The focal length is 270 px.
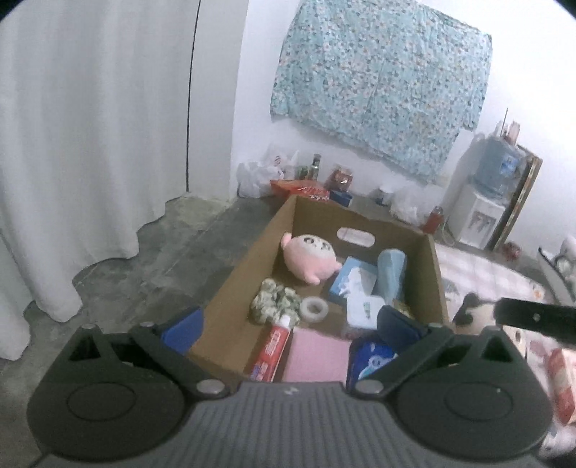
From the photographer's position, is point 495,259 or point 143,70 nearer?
point 143,70

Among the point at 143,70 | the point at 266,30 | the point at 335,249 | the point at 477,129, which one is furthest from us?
the point at 477,129

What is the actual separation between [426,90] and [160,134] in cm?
157.1

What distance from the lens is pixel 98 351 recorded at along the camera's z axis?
0.066 m

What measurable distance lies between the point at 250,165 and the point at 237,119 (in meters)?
0.313

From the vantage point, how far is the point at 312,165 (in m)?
1.750

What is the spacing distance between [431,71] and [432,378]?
1863mm

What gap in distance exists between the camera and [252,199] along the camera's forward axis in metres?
1.578

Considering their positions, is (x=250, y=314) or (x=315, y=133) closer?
(x=250, y=314)

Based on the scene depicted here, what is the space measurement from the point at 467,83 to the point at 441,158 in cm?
57.6

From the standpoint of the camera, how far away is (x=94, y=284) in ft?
2.835

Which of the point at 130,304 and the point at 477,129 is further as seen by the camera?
the point at 477,129

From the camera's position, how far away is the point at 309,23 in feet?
4.234

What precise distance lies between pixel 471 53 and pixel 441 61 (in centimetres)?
23.4

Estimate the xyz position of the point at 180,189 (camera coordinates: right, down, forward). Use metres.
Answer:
(-0.630, -0.337, 1.459)

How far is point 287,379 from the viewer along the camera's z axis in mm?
317

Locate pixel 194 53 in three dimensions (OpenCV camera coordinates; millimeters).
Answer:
(-494, -1013, 1074)

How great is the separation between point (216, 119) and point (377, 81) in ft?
3.366

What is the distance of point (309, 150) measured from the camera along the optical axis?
5.923 ft

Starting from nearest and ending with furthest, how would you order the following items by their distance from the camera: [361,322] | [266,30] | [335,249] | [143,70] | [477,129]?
1. [361,322]
2. [335,249]
3. [143,70]
4. [266,30]
5. [477,129]

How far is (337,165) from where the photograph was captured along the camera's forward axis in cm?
181.6

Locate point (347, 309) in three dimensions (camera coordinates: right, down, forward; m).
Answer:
(0.085, 0.090, 0.381)

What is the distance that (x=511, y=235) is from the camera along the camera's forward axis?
156.9 cm
